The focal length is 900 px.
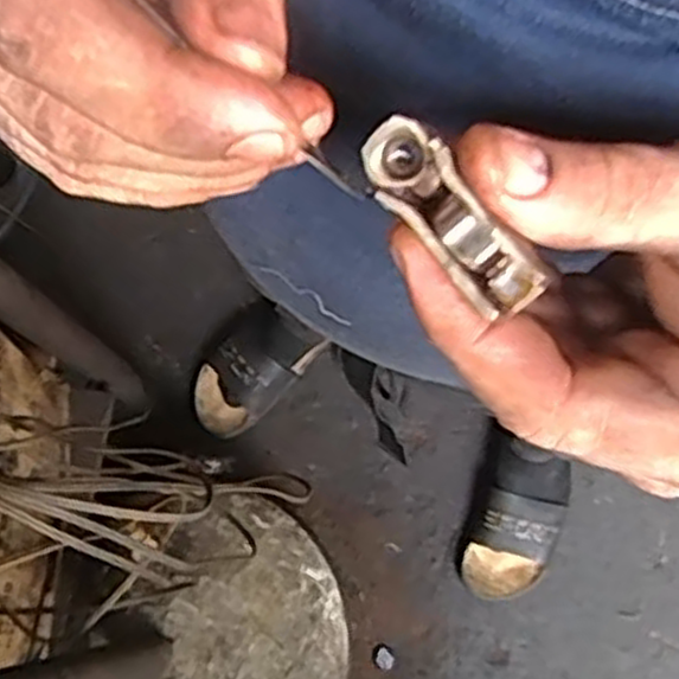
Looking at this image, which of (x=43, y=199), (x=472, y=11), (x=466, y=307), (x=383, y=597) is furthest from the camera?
(x=43, y=199)

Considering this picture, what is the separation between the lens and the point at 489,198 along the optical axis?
0.529 feet

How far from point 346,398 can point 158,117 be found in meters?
1.24

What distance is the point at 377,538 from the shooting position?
1.34m

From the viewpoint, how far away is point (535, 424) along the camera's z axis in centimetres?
17.7

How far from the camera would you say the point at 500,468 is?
129.4 centimetres

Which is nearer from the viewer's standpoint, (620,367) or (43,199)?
(620,367)

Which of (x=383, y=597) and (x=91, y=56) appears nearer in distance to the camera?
(x=91, y=56)

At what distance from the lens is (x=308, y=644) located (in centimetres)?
107.3

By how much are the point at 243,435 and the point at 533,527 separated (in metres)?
0.45

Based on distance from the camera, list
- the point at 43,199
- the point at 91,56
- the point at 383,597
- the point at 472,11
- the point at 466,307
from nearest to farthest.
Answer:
the point at 91,56 < the point at 466,307 < the point at 472,11 < the point at 383,597 < the point at 43,199

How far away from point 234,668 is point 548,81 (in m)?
0.91

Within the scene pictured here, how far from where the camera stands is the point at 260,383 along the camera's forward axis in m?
1.33

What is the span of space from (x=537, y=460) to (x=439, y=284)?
114.5 centimetres

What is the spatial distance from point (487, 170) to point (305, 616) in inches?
38.86

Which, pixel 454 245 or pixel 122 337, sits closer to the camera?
pixel 454 245

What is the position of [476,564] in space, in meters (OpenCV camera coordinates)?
(0.195, 0.317, 1.303)

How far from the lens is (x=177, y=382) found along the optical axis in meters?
1.38

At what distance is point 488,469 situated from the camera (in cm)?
130.6

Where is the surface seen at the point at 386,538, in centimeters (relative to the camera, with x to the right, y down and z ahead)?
(6.9, 28.8, 133.8)

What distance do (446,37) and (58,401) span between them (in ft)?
3.06

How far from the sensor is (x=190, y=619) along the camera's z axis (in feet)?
3.33

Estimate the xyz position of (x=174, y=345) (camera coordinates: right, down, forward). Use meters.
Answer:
(-0.256, 0.008, 1.397)
